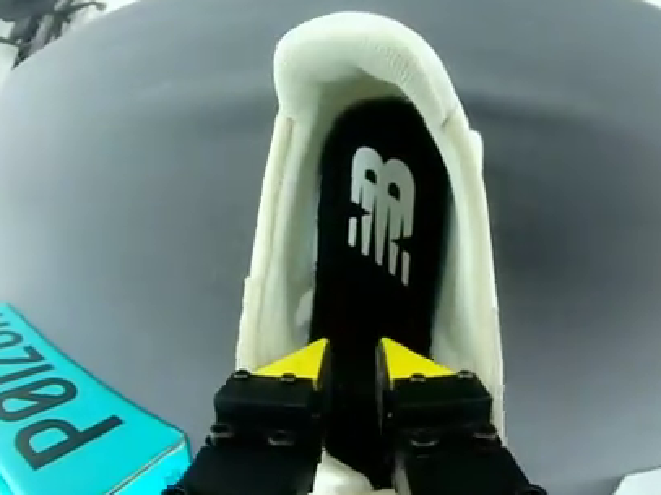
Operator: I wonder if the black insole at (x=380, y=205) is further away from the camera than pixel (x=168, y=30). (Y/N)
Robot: N
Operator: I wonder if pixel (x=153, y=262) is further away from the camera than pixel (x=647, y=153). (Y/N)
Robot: Y
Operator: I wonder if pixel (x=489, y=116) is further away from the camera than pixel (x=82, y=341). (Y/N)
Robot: N
